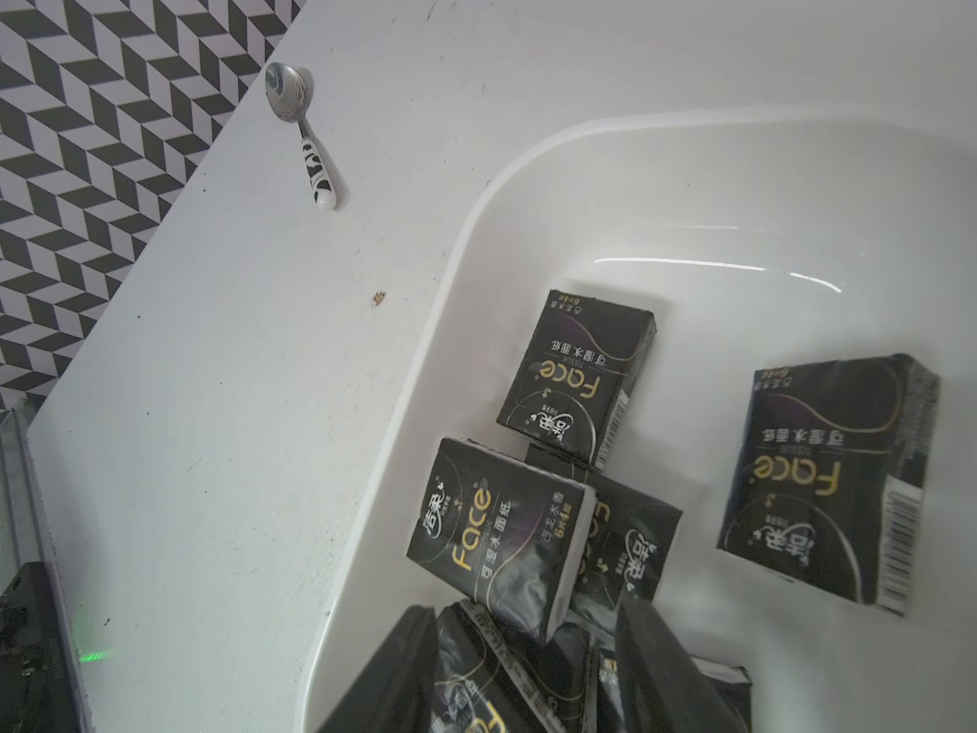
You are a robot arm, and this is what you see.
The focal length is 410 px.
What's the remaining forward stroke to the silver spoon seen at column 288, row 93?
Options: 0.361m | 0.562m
0.361m
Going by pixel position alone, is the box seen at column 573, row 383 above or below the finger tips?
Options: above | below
above
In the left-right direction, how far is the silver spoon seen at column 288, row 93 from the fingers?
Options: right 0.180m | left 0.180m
left 0.180m
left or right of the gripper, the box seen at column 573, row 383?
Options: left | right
right
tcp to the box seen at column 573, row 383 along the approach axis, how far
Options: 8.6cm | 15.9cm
8.6cm
